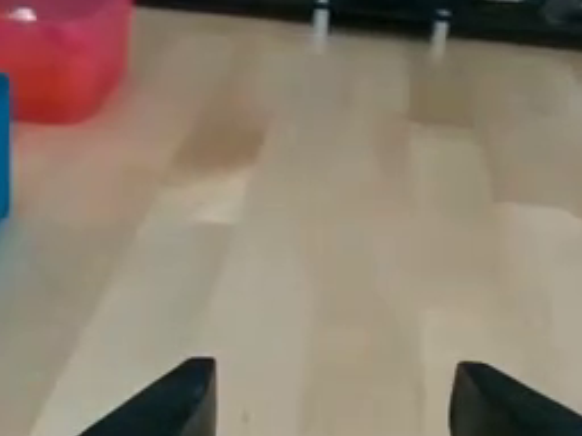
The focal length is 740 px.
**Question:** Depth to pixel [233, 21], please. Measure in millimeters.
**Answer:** around 699 mm

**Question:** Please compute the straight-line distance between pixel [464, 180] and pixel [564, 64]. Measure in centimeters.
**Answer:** around 27.0 cm

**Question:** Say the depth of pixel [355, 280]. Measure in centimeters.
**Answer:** around 34.9 cm

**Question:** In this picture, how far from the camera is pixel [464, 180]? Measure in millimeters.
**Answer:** around 447 mm

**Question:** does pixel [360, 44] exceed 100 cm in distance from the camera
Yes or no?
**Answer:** no

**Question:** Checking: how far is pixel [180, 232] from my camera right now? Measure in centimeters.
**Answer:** around 37.4 cm

